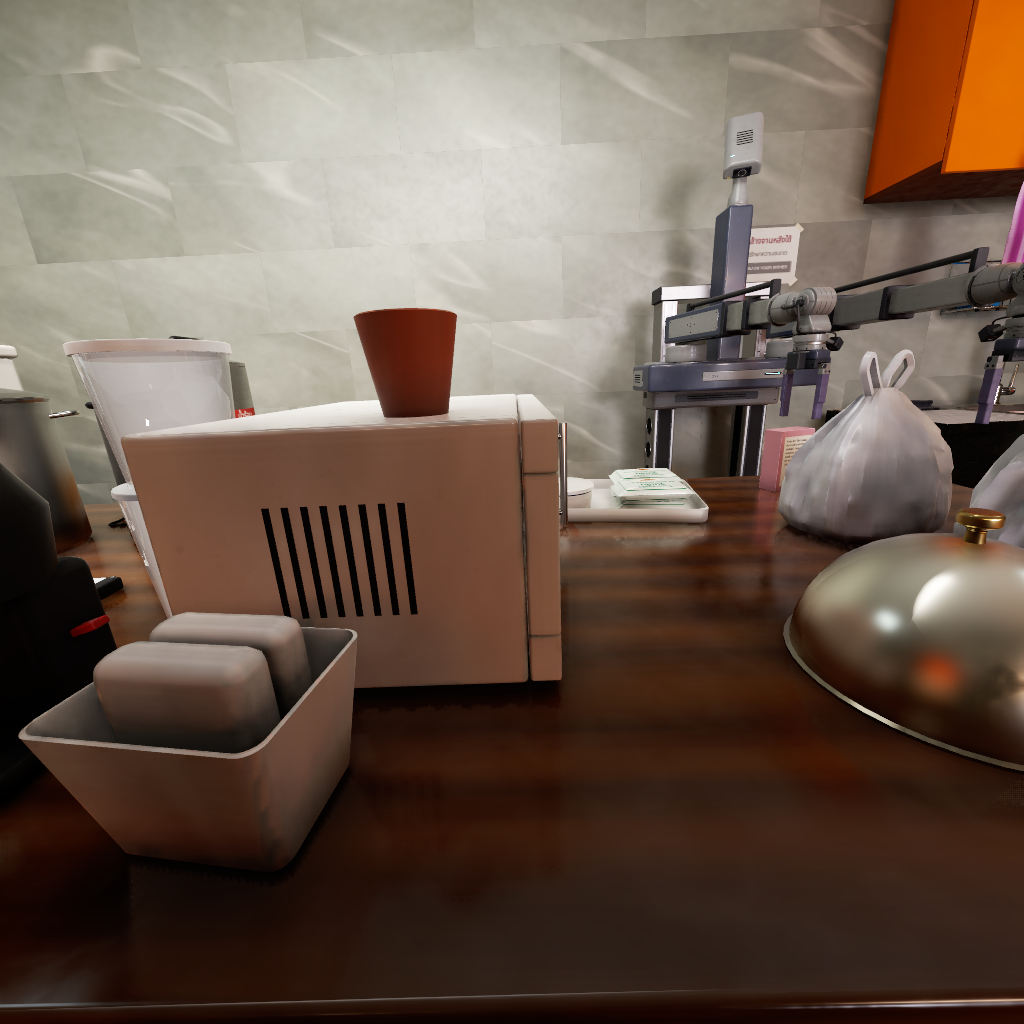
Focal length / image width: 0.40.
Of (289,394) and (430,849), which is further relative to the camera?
(289,394)

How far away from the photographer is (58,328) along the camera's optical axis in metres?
1.87

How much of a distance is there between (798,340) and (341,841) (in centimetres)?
119.8

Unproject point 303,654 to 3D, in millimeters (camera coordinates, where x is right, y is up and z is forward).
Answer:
(-142, -97, 305)

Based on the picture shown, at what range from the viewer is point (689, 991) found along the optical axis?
0.21 metres

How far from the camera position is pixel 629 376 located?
1913 mm

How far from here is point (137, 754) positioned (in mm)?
235

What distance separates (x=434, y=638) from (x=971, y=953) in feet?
1.19

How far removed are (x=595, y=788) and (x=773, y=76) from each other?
2.35 meters

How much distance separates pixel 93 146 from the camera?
1.68 meters

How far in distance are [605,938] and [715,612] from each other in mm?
380

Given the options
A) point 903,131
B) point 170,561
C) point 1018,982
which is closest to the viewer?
point 1018,982

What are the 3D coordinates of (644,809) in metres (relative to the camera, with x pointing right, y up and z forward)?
(0.090, -0.202, 0.305)

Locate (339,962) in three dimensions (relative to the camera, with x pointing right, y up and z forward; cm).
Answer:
(-8.9, -23.3, 23.2)

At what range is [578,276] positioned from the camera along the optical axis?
1803 mm

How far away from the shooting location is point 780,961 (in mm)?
225

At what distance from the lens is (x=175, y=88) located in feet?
5.35

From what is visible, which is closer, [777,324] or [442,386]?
[442,386]

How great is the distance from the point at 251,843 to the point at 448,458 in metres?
0.27

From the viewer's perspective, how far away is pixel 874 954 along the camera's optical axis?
8.88 inches

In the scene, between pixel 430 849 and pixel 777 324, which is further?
pixel 777 324

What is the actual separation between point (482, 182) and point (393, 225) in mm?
378

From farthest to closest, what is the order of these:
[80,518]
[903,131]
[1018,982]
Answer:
1. [903,131]
2. [80,518]
3. [1018,982]
